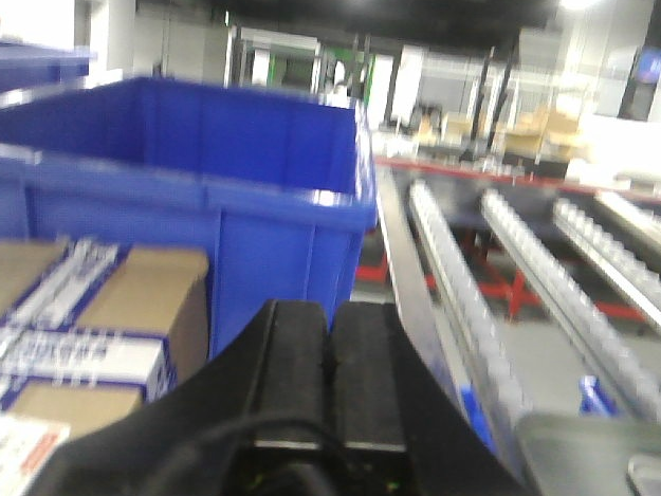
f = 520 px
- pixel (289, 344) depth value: 9.9 cm
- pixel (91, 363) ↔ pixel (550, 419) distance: 34.6 cm
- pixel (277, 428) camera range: 7.5 cm
